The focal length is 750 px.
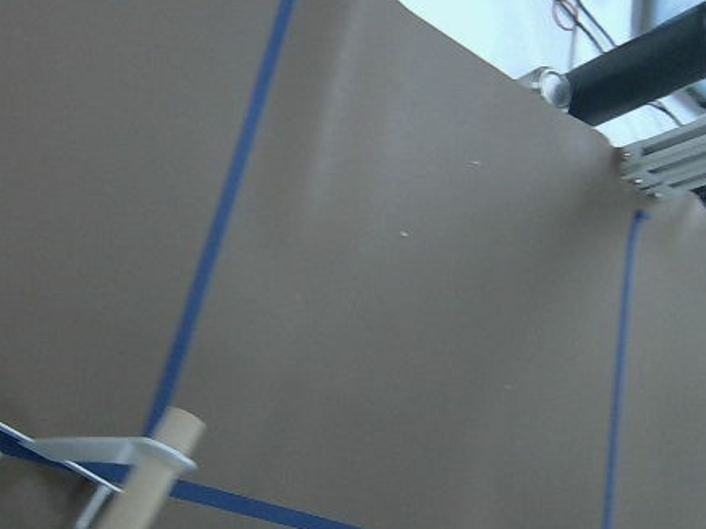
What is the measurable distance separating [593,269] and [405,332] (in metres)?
0.22

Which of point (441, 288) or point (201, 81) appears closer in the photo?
point (201, 81)

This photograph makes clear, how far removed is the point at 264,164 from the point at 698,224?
1.602ft

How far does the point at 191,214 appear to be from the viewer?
0.49m

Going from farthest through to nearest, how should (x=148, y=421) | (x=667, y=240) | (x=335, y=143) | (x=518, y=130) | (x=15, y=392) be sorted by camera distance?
1. (x=667, y=240)
2. (x=518, y=130)
3. (x=335, y=143)
4. (x=148, y=421)
5. (x=15, y=392)

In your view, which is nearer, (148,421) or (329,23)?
(148,421)

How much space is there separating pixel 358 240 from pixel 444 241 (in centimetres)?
8.3

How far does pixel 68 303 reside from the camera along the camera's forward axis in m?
0.42

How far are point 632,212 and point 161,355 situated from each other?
47.7 cm

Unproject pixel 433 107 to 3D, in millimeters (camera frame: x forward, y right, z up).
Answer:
(616, 65, 128)

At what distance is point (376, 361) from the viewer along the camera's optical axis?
21.55 inches

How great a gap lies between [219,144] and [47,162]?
12.7 cm

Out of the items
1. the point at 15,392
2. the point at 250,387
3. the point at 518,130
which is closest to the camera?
the point at 15,392

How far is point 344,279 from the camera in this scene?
54.0cm

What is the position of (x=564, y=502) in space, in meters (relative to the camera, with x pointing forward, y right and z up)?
(0.626, 0.173, -0.195)

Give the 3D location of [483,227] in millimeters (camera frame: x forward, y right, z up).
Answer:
(625, 107, 31)

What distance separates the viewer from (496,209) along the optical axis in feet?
2.09

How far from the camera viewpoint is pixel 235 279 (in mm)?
481

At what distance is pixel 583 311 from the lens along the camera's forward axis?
67.1cm

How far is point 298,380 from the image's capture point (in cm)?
50.5

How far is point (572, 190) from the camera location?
0.69 meters

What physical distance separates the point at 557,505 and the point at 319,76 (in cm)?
39.1

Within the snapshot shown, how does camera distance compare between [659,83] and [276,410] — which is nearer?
[276,410]
